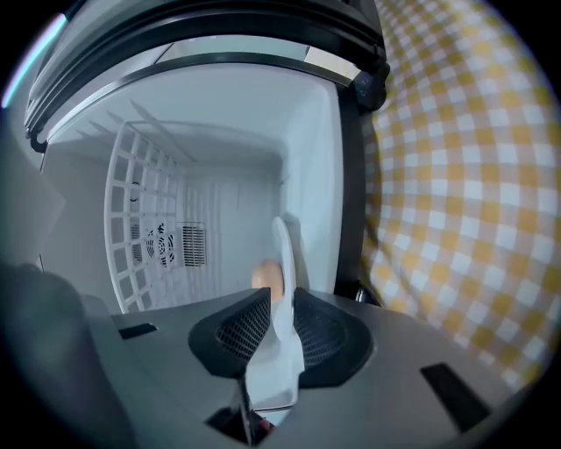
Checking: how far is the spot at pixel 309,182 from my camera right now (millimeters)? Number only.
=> 110
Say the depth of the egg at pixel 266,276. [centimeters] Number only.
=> 15.3
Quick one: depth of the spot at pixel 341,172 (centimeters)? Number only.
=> 8.1
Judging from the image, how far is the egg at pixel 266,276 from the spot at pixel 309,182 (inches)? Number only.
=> 4.6
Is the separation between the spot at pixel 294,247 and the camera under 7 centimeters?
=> no
